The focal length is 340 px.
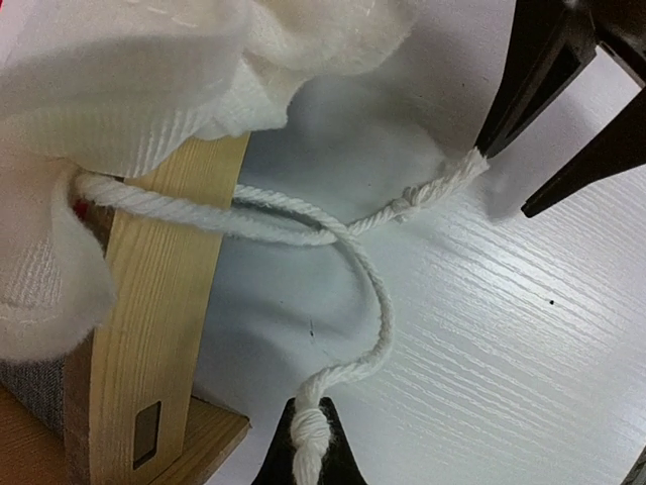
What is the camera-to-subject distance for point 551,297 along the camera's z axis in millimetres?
133

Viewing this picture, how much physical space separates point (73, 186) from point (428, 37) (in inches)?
6.89

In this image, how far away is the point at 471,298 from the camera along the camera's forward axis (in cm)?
14.1

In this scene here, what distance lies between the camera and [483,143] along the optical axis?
0.127 metres

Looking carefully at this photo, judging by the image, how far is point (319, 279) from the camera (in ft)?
0.508

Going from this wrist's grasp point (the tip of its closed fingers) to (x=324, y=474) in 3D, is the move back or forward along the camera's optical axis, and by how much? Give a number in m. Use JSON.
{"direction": "back", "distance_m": 0.033}

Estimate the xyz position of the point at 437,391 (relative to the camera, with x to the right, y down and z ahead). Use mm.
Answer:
(57, 71, 140)

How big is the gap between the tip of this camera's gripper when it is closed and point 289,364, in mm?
62

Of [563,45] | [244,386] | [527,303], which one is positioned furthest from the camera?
[244,386]

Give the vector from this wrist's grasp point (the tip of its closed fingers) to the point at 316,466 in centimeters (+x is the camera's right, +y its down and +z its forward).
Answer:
(0.1, -0.3, -3.0)

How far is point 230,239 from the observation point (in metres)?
0.164

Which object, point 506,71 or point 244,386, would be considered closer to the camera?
point 506,71

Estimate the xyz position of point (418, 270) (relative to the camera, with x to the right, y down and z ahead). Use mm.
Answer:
(47, 15, 147)

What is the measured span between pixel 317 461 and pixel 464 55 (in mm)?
185

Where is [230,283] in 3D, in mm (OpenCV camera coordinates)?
(-40, 23, 162)

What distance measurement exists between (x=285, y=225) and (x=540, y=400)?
0.153m

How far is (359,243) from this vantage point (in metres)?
0.153

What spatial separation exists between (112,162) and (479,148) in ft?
0.437

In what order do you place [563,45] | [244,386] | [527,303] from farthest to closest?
1. [244,386]
2. [527,303]
3. [563,45]

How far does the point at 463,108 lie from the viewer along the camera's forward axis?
0.489 feet

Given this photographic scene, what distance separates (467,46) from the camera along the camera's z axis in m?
0.151

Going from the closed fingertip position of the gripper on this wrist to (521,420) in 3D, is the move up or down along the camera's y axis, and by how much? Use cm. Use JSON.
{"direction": "down", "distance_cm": 3.7}

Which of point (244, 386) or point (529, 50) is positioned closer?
point (529, 50)

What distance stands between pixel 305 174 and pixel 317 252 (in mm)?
37

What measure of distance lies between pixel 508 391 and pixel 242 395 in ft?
0.425

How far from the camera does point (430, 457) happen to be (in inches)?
5.38

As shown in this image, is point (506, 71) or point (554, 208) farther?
point (554, 208)
